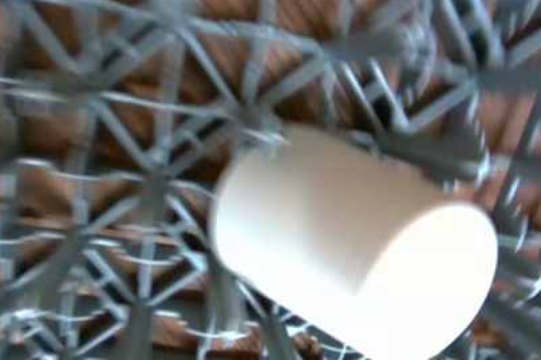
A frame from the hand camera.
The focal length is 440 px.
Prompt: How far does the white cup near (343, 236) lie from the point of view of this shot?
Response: The camera sees the white cup near (343, 236) at a depth of 132 millimeters.

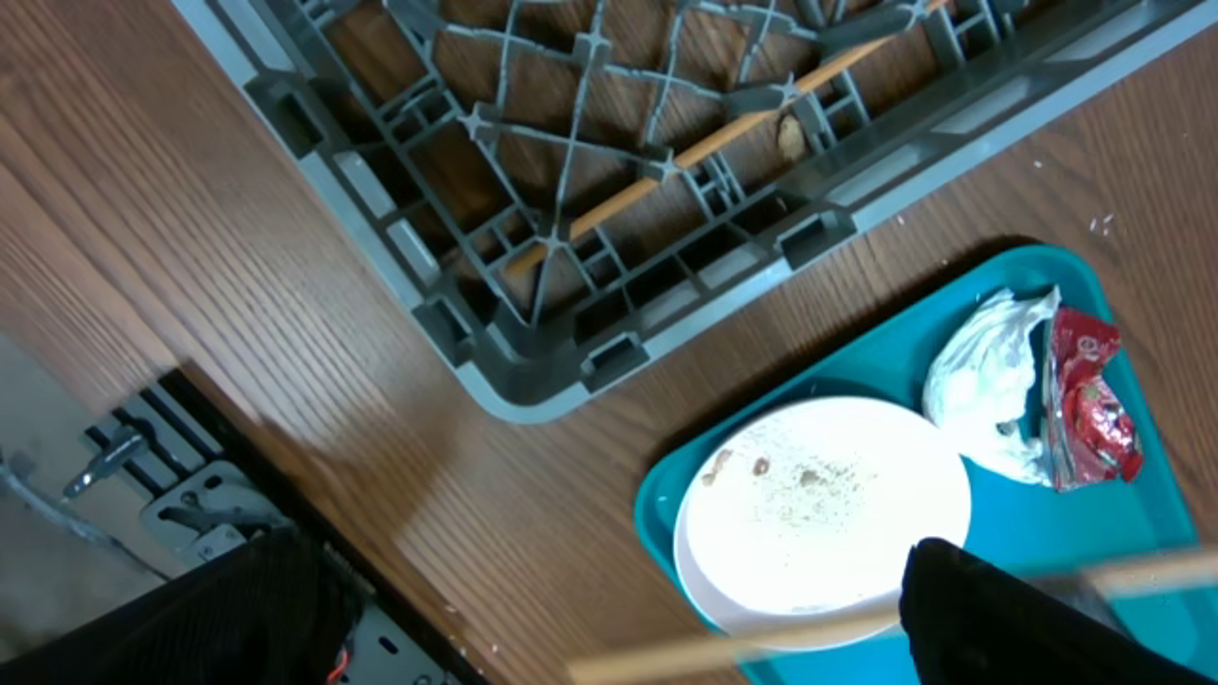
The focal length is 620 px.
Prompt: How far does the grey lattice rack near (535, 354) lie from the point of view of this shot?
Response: The camera sees the grey lattice rack near (535, 354) at a depth of 302 millimeters.

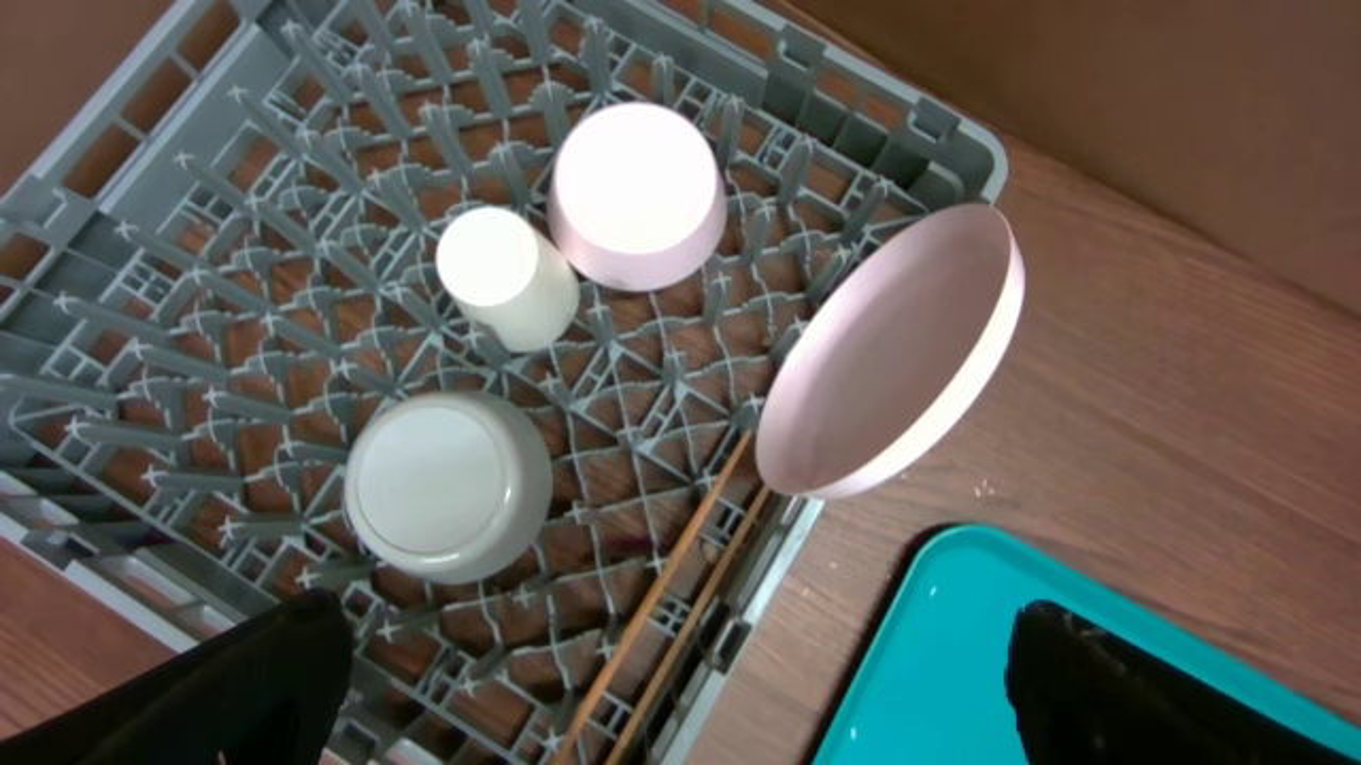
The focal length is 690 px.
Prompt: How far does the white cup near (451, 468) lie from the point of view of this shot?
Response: The camera sees the white cup near (451, 468) at a depth of 377 millimeters.

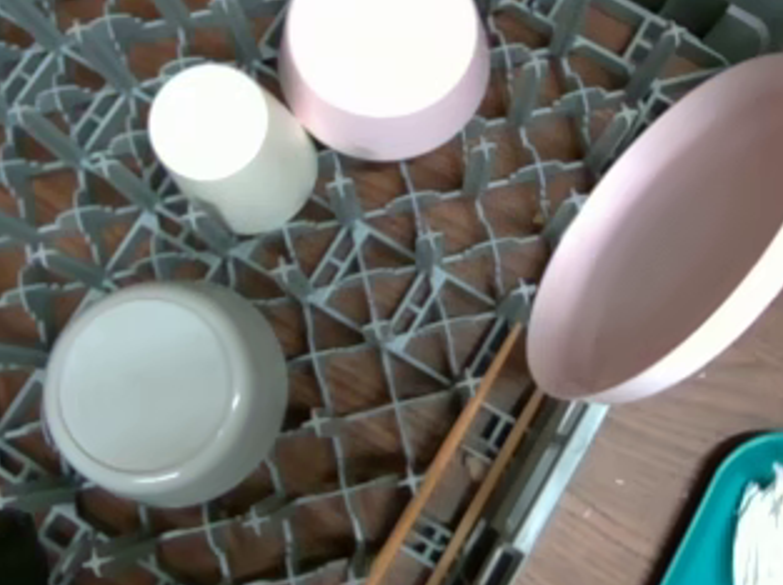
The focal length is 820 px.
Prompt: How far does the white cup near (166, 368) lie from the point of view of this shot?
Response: The camera sees the white cup near (166, 368) at a depth of 377 millimeters.

